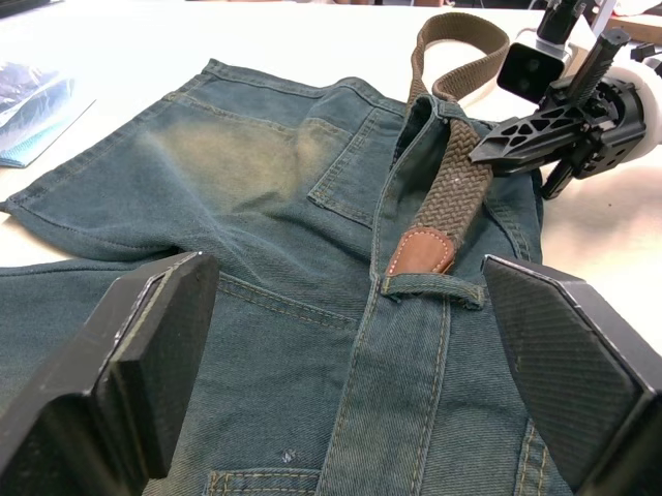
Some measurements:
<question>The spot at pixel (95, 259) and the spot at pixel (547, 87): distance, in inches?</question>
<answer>The spot at pixel (95, 259) and the spot at pixel (547, 87) are 12.5 in apart.</answer>
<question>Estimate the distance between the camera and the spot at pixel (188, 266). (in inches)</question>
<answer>From the look of it, the spot at pixel (188, 266) is 3.3 in from the camera.</answer>
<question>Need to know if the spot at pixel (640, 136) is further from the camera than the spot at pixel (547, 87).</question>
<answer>No</answer>
